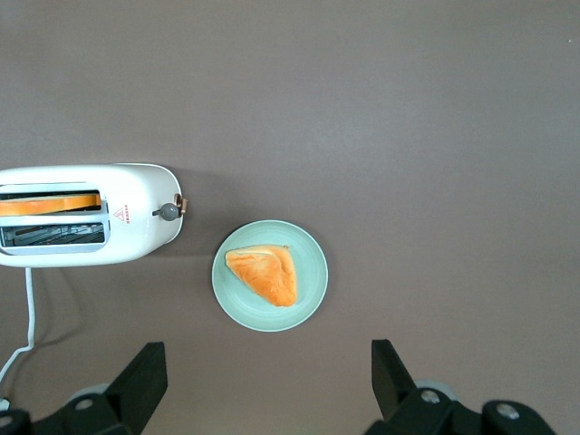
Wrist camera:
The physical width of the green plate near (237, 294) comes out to 20.0 cm.
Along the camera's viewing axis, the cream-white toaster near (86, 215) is 44.0 cm out.
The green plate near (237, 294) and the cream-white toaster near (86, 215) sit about 27.8 cm from each other.
